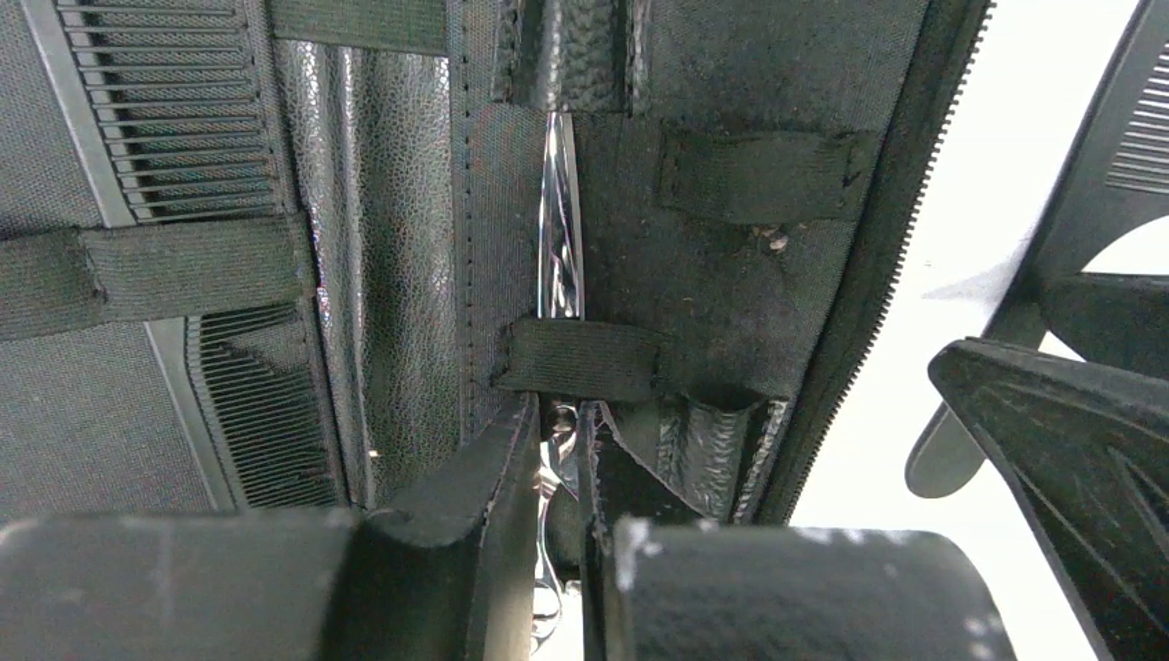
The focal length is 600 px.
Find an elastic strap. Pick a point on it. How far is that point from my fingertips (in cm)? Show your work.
Where the fingertips would meet: pixel (560, 406), depth ≈ 14.9 cm
Elastic strap: pixel (579, 358), depth ≈ 14.0 cm
Forward = object depth - fingertip depth = 14.0 - 14.9 = -0.9 cm
Right of the fingertips ≈ 0.5 cm
Down from the fingertips ≈ -1.2 cm
Total distance = √(forward² + right² + down²) = √((-0.9)² + 0.5² + (-1.2)²) = 1.6 cm
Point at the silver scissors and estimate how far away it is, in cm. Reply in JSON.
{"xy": [558, 234], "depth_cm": 12.9}
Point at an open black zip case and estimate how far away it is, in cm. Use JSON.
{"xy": [772, 83], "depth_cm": 11.6}
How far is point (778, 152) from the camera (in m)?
0.118
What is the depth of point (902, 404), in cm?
16.0
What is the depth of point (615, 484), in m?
0.087
